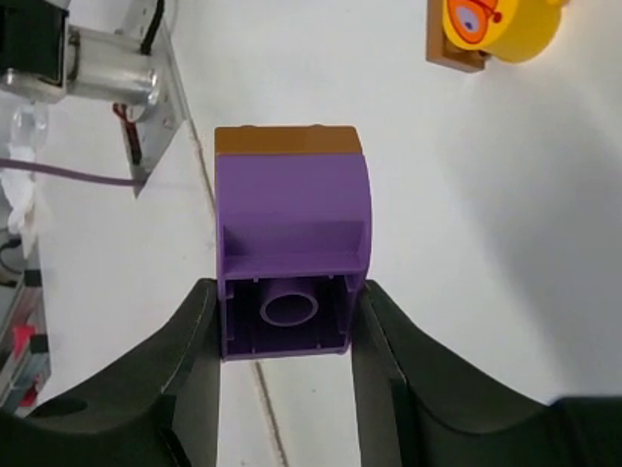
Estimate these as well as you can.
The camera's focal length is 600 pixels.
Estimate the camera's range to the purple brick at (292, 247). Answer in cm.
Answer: 12.0 cm.
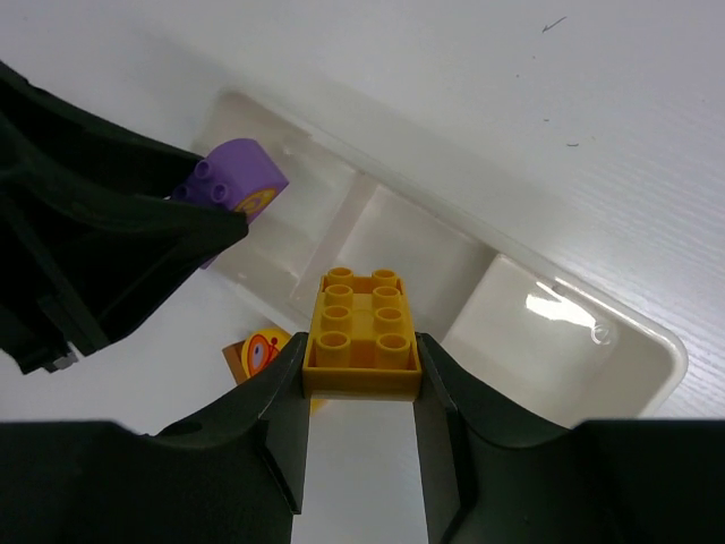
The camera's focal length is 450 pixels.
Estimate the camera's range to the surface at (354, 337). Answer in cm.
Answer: 12.8 cm.
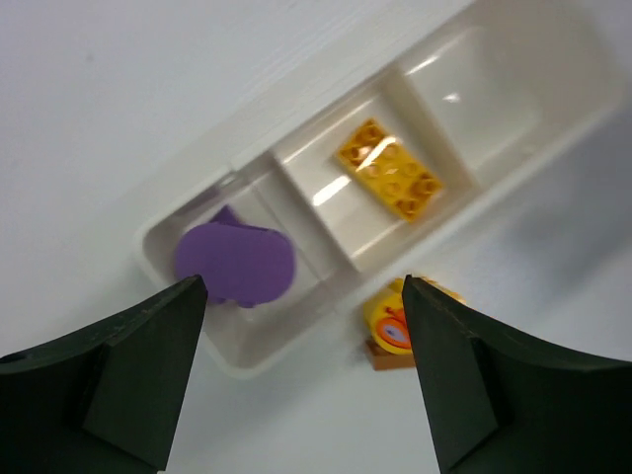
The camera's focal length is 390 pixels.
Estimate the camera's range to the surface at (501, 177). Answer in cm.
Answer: 21.6 cm.
